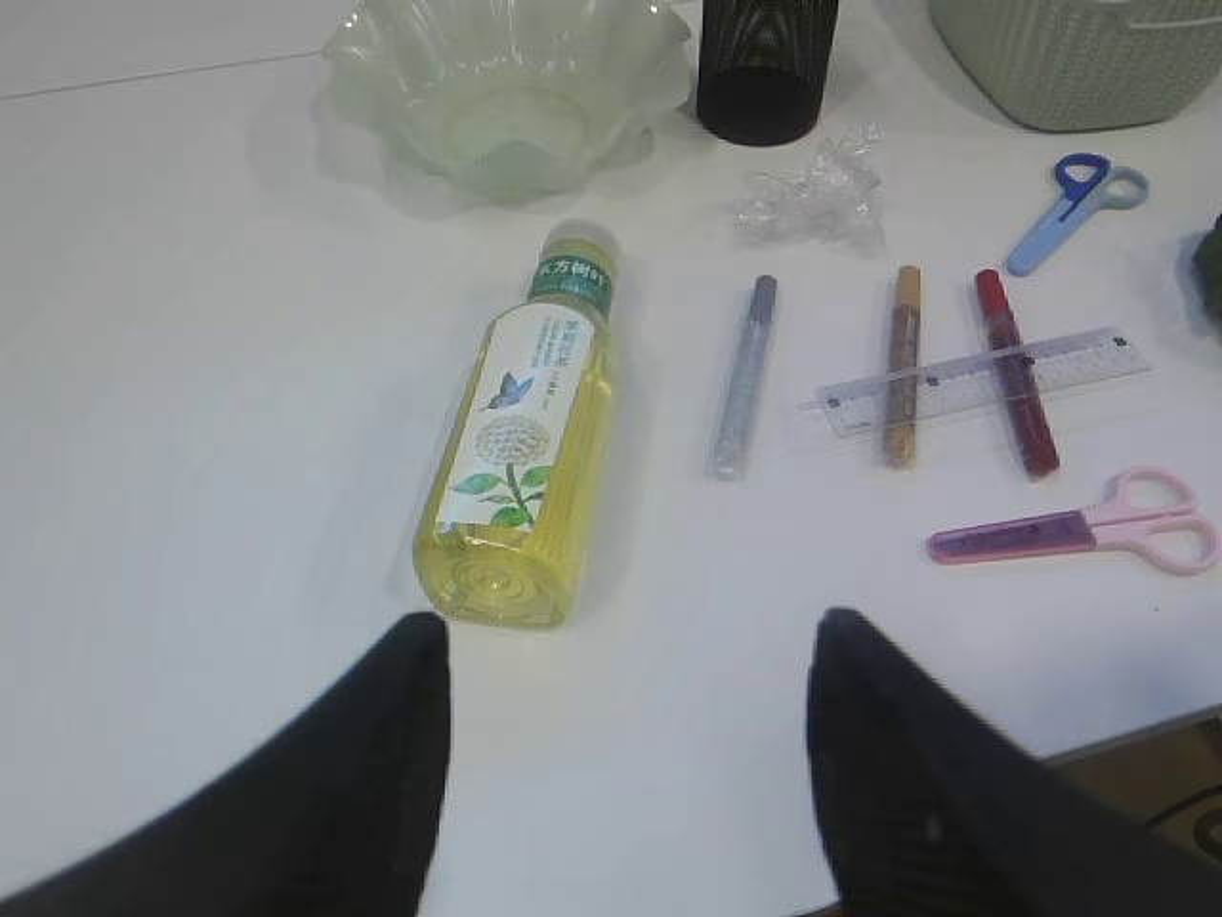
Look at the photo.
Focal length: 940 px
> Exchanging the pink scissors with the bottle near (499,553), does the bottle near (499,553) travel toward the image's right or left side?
Right.
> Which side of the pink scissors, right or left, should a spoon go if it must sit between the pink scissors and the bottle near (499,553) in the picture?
Left.
